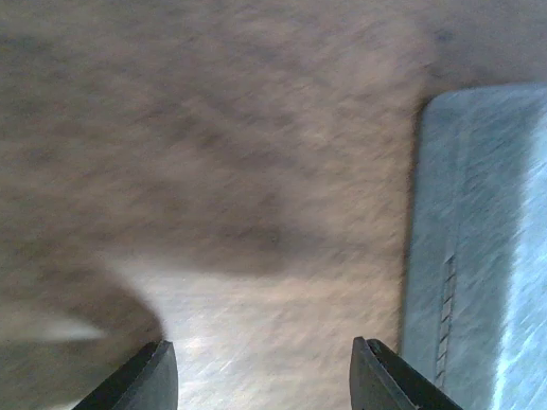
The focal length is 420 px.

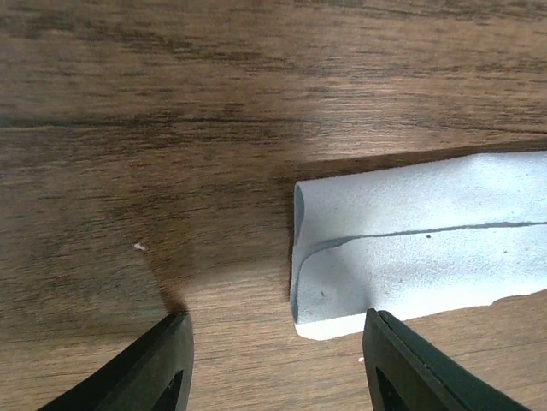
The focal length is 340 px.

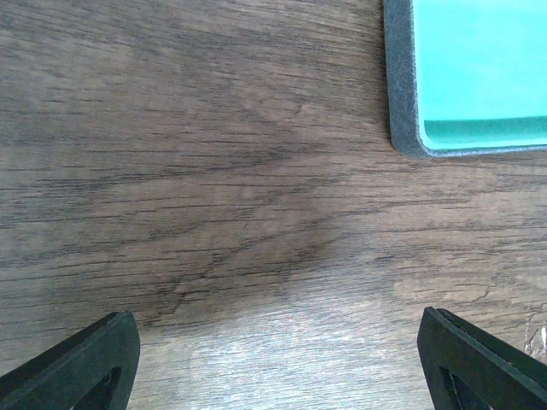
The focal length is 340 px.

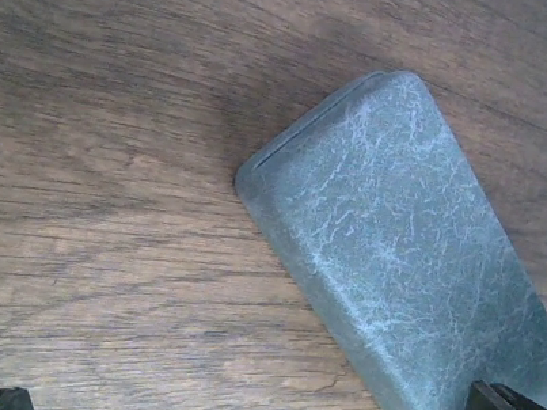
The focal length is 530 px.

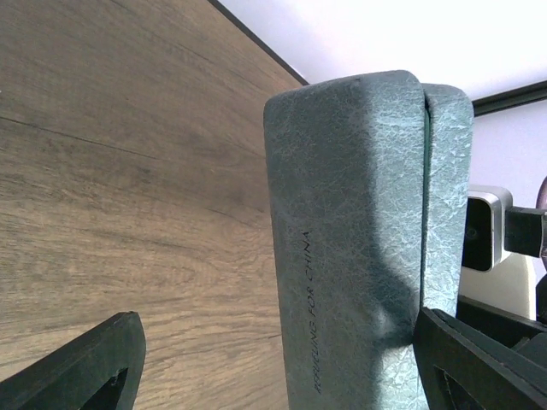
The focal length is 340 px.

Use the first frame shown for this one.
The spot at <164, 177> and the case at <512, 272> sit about eighty-four millimetres from each other.
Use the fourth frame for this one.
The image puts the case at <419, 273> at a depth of one hundred seventy-one millimetres.
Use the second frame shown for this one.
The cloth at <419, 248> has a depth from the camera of ninety-seven millimetres.
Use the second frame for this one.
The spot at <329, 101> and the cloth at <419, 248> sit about fifty-three millimetres from each other.
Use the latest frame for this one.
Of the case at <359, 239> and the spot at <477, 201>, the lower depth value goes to the case at <359, 239>.
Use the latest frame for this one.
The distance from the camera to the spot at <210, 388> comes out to three hundred twenty-two millimetres.
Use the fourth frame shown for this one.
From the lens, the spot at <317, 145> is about one hundred fifty-three millimetres away.
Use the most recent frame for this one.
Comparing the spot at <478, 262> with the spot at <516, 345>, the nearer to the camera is the spot at <516, 345>.
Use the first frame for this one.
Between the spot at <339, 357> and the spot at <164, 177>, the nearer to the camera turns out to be the spot at <164, 177>.
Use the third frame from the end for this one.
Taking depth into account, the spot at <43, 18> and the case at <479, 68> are one hundred forty-nine millimetres apart.
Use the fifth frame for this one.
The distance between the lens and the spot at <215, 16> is four hundred thirteen millimetres.
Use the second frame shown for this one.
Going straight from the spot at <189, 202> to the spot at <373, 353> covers sixty-one millimetres.
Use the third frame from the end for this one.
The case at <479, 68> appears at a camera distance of one hundred thirty-one millimetres.
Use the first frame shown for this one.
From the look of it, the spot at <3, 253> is seventy-four millimetres from the camera.
